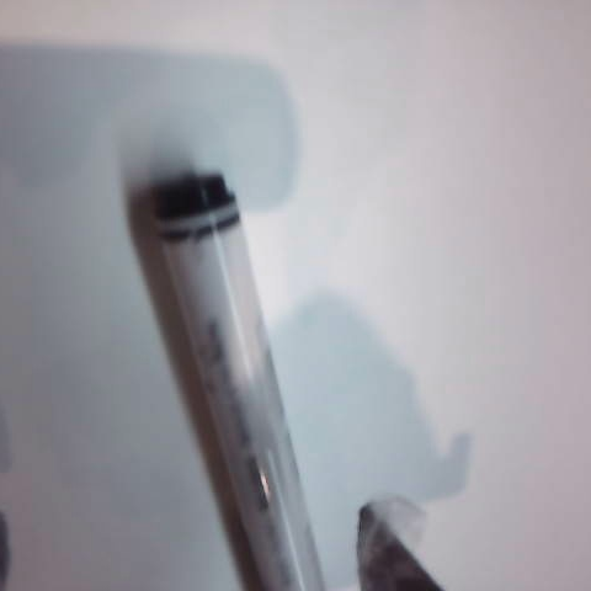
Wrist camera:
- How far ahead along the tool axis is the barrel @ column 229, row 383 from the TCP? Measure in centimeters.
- 2.6 centimeters
